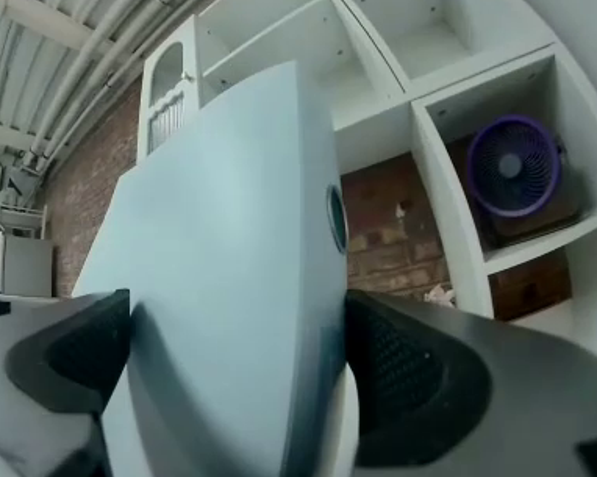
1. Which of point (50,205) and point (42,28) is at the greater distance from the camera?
point (50,205)
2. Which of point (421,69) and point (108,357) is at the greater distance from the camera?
point (421,69)
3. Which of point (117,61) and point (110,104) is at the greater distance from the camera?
point (110,104)
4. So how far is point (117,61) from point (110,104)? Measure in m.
0.572
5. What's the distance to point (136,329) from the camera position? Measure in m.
0.083
